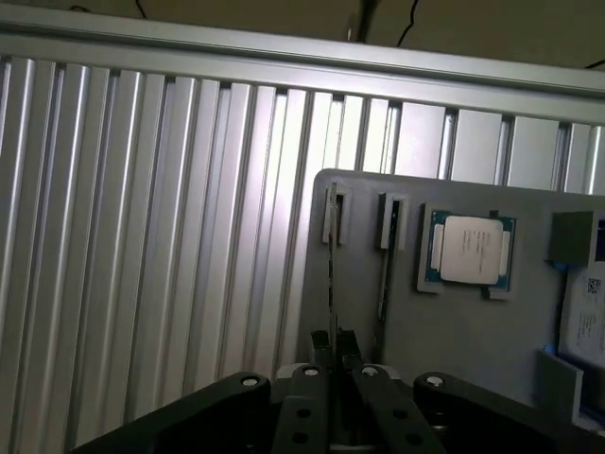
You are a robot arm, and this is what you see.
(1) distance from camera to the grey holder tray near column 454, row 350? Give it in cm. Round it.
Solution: 25 centimetres from the camera.
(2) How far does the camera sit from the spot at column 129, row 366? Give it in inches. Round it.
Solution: Close to 10 inches.
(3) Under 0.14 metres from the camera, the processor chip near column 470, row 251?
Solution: No
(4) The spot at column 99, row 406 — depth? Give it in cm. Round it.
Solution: I'd estimate 26 centimetres.
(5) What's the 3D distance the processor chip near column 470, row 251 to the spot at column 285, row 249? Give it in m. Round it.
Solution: They're about 0.12 metres apart.
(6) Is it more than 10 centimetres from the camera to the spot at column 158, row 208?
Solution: Yes
